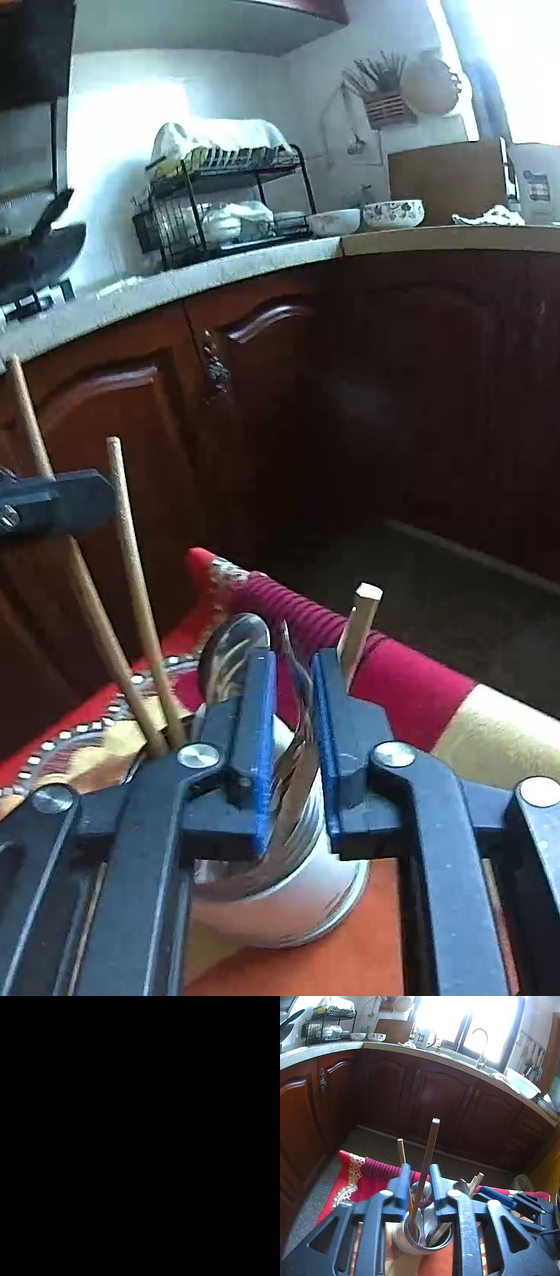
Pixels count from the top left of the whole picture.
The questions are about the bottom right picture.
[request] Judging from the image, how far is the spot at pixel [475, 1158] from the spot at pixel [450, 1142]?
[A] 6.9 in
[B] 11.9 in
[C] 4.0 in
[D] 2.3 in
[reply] [B] 11.9 in
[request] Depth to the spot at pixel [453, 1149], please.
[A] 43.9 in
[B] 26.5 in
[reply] [A] 43.9 in
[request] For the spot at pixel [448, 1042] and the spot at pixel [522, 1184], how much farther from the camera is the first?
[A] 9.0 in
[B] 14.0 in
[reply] [A] 9.0 in
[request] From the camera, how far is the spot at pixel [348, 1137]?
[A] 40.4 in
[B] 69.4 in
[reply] [A] 40.4 in
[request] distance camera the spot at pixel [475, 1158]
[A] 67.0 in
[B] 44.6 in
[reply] [B] 44.6 in
